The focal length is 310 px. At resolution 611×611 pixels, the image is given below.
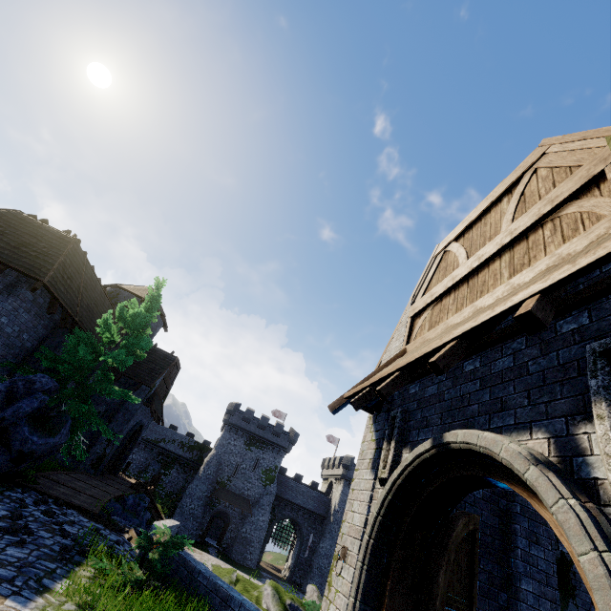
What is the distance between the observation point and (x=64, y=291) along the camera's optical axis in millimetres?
13312

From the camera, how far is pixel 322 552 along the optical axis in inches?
1631

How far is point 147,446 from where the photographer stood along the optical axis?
44.4 metres

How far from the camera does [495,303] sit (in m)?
4.30

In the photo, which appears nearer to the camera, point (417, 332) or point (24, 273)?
point (417, 332)

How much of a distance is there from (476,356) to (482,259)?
201cm

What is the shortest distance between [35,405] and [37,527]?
3.78m

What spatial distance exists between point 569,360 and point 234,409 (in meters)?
47.8

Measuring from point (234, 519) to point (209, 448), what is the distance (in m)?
10.1

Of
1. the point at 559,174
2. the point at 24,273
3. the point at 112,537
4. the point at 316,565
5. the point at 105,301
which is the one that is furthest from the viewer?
the point at 316,565

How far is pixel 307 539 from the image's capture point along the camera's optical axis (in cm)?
4466

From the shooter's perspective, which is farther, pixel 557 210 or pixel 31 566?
pixel 31 566

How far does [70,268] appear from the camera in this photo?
1409 centimetres

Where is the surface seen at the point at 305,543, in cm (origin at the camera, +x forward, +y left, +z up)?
(4434, 7, -3457)

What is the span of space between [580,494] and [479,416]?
1.49 m

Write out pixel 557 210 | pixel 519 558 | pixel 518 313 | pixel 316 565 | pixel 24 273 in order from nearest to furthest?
pixel 518 313, pixel 557 210, pixel 519 558, pixel 24 273, pixel 316 565

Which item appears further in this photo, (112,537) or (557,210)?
(112,537)

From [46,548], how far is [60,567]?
0.96m

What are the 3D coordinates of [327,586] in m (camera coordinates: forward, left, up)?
(5.28, -0.39, -4.86)

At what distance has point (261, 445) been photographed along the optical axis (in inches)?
1799

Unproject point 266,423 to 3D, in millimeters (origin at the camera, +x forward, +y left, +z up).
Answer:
(46531, 5889, -17958)

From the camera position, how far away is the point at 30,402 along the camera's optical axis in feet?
32.2

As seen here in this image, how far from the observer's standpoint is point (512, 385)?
12.0 feet
